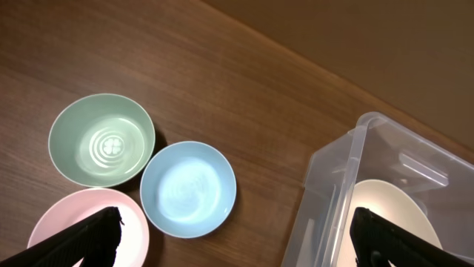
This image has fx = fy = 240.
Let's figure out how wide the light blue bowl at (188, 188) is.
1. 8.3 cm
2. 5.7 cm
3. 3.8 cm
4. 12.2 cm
4

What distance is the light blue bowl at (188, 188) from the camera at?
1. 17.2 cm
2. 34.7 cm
2

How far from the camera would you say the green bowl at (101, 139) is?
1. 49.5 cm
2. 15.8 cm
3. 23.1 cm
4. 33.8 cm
4

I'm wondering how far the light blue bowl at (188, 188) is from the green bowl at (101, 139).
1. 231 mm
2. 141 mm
2

